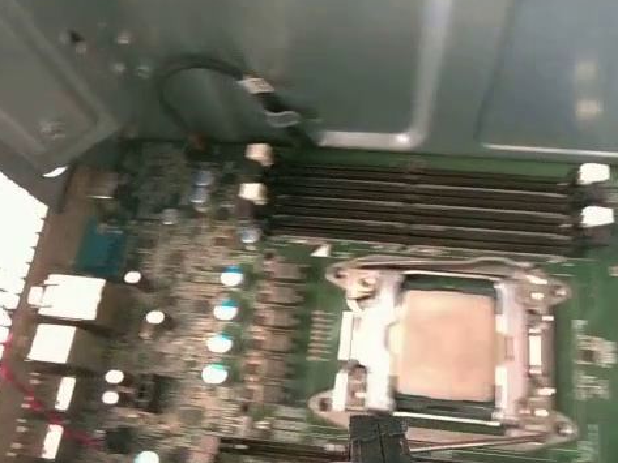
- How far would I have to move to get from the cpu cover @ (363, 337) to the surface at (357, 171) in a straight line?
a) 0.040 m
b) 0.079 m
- b) 0.079 m
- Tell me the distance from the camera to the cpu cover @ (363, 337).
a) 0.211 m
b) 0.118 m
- a) 0.211 m
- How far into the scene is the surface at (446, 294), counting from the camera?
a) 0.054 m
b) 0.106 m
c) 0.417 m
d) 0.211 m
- d) 0.211 m
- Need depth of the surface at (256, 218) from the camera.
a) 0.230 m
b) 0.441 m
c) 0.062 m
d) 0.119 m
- a) 0.230 m
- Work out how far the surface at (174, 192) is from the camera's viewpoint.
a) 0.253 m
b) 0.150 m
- a) 0.253 m
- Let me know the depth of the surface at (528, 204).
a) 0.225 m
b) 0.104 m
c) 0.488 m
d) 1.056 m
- a) 0.225 m
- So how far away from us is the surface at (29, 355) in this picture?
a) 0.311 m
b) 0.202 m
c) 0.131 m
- b) 0.202 m
